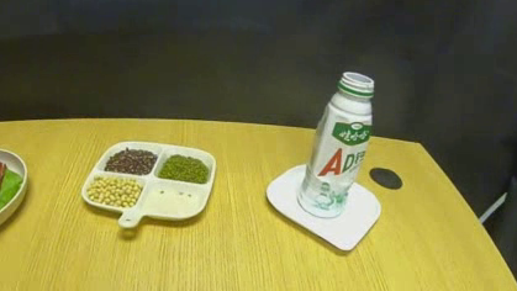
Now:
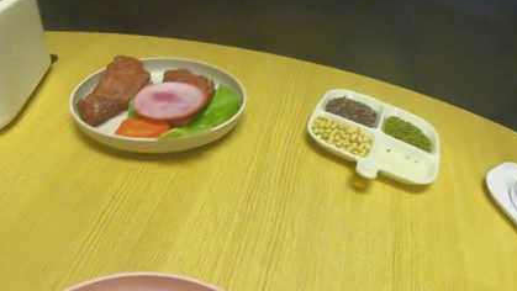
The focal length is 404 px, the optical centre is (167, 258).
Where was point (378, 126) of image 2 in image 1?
[153, 170]
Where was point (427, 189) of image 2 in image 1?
[199, 219]
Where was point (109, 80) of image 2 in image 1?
out of view
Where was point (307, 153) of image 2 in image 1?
[84, 215]
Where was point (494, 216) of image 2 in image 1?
[277, 225]
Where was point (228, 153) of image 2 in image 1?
[15, 232]
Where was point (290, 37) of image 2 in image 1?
[81, 100]
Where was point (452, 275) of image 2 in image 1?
out of view
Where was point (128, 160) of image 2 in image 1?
out of view
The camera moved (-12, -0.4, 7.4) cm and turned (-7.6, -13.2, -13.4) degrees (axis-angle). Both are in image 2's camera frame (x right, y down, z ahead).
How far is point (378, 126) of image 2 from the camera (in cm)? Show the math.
Same point in image 1: (153, 170)
Lens distortion: too large to triangulate
Depth by eye ~ 42.1 cm
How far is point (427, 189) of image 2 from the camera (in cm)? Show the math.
Same point in image 1: (199, 219)
Lens distortion: too large to triangulate
Depth by eye ~ 37.1 cm
